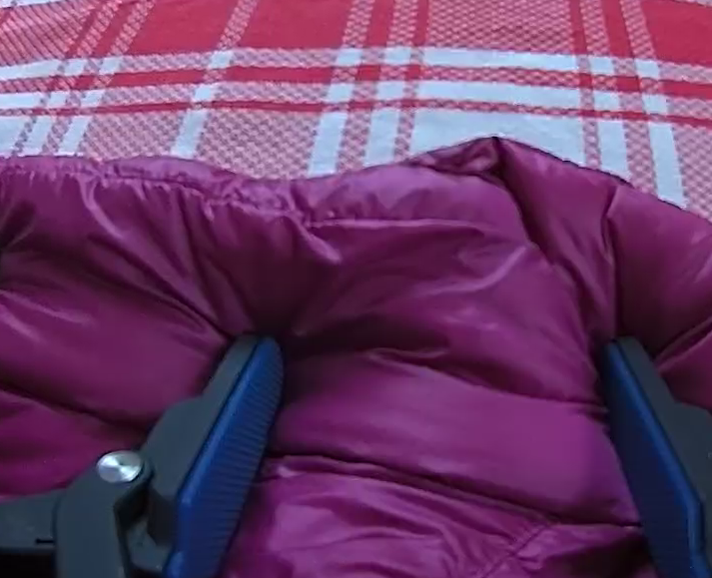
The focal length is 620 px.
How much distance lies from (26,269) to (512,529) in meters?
0.114

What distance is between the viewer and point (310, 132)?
0.146 metres

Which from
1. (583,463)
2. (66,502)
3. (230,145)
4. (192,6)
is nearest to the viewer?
(66,502)

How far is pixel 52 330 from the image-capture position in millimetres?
119

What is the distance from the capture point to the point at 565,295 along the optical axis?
0.348ft

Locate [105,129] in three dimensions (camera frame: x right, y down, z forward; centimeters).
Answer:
(-7.0, -4.1, 15.4)

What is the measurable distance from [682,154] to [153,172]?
12.4 cm

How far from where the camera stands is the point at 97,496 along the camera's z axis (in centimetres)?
7.5

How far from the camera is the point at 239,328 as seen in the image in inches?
4.64

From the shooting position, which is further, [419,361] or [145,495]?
[419,361]

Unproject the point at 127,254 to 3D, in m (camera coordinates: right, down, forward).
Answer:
(-0.047, -0.006, 0.119)

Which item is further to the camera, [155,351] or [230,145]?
[230,145]

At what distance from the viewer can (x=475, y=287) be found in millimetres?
105

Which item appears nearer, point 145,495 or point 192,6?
point 145,495

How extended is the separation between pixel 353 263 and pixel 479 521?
5.0 cm

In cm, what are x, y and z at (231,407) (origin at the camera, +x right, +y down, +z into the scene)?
(-2.0, 1.9, 9.7)

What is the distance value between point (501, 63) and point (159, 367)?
11.5cm

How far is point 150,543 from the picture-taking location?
0.241ft

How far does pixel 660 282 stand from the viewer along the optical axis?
0.105 metres

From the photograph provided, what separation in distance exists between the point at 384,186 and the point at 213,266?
3.7 centimetres

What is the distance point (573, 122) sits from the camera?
14.0 centimetres

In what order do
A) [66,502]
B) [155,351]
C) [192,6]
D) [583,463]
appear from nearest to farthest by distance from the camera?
[66,502], [583,463], [155,351], [192,6]

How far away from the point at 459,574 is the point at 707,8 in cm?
18.5
